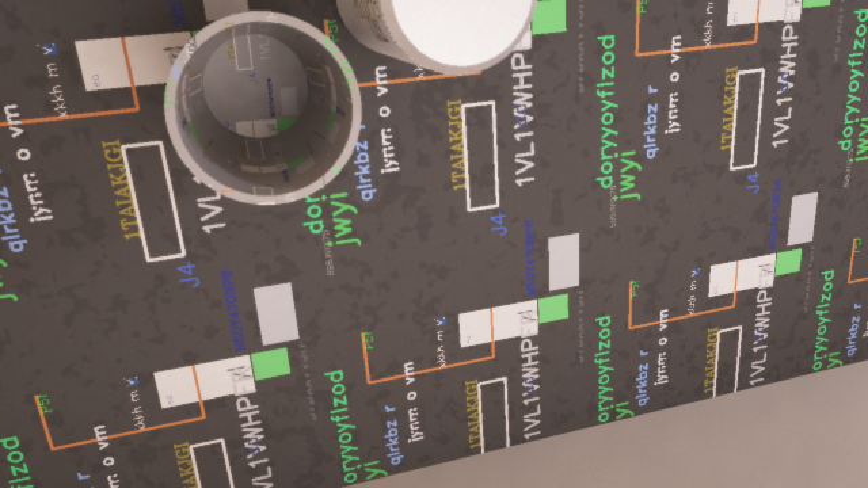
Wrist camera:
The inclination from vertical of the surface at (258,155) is 9°.
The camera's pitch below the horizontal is 65°.
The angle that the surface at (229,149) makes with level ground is 81°.
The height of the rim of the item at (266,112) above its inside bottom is 3.6 inches.
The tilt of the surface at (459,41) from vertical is 90°.
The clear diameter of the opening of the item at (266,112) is 2.8 inches.
